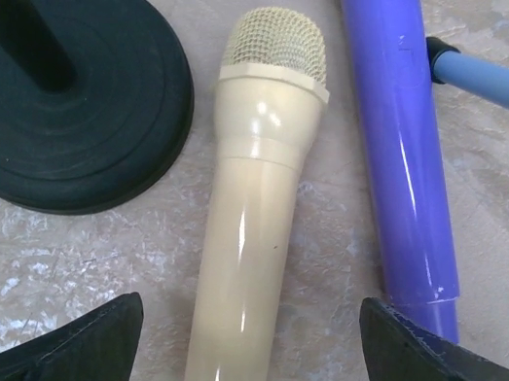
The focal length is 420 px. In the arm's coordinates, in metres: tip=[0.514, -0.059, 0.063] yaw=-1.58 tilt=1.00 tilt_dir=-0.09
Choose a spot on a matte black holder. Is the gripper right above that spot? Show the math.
Matte black holder: pixel (60, 87)
Where the gripper would land: (247, 304)
Error right in the image ≈ -0.077 m
Error up in the image ≈ 0.086 m
Image right, in the arm's axes = (cos(yaw), sin(yaw)) = (cos(-1.58), sin(-1.58)) = (-0.009, -1.000)
Image up, in the arm's axes = (-sin(yaw), cos(yaw)) = (1.000, -0.009)
Move = error right * image right + error up * image up = -0.077 * (-0.009, -1.000) + 0.086 * (1.000, -0.009) = (0.087, 0.076) m
Goal = tip + move = (0.514, -0.059) + (0.087, 0.076) = (0.601, 0.017) m
Distance to move = sqrt(0.087^2 + 0.076^2) = 0.116 m
Lined up (within 0.02 m)? 0.116 >= 0.02, so no
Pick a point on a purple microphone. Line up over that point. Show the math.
Purple microphone: pixel (384, 21)
Where the gripper would land: (247, 304)
Error right in the image ≈ 0.058 m
Error up in the image ≈ 0.123 m
Image right, in the arm's axes = (cos(yaw), sin(yaw)) = (cos(-1.58), sin(-1.58)) = (-0.009, -1.000)
Image up, in the arm's axes = (-sin(yaw), cos(yaw)) = (1.000, -0.009)
Move = error right * image right + error up * image up = 0.058 * (-0.009, -1.000) + 0.123 * (1.000, -0.009) = (0.122, -0.059) m
Goal = tip + move = (0.514, -0.059) + (0.122, -0.059) = (0.636, -0.118) m
Distance to move = sqrt(0.122^2 + (-0.059)^2) = 0.136 m
Lined up before the move (within 0.02 m)? 0.136 >= 0.02, so no
